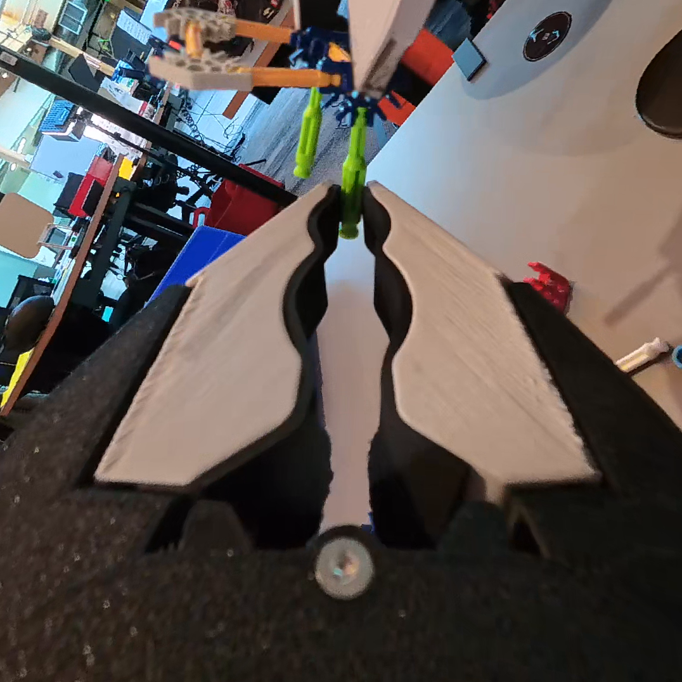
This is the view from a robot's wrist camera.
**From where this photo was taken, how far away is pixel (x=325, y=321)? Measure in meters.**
roughly 0.420m

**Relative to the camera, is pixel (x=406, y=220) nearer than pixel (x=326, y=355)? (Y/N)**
Y

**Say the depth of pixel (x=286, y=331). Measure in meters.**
roughly 0.086m

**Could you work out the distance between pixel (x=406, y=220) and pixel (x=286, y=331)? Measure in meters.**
roughly 0.042m

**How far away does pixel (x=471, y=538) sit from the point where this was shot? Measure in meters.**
roughly 0.062m

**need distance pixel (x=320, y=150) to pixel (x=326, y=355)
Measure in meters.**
roughly 2.317m

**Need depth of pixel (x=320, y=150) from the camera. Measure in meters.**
roughly 2.486m

